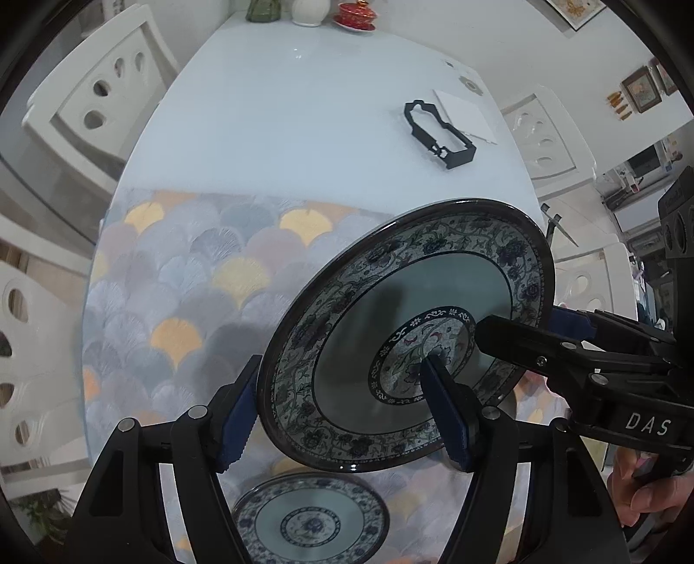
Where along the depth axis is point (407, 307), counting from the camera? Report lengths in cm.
10.8 cm
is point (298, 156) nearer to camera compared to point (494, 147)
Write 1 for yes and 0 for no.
1
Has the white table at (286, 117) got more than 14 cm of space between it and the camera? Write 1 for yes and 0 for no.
1
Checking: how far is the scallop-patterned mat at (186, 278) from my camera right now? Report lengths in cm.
22.2 cm
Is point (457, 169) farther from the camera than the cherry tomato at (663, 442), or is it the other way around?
cherry tomato not found
